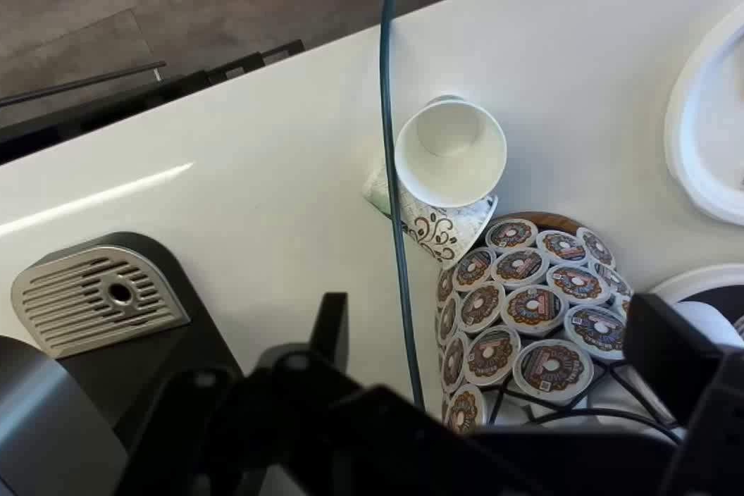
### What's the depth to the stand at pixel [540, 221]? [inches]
Roughly 20.5 in from the viewpoint.

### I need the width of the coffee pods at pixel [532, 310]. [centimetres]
About 4.4 cm across.

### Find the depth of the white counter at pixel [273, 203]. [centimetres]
About 56.1 cm from the camera.

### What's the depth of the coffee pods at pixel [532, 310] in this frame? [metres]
Roughly 0.391 m from the viewpoint.

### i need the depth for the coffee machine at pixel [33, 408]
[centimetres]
Around 36.5 cm.

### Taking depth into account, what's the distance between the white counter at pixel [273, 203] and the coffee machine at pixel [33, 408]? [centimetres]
Around 28.5 cm.

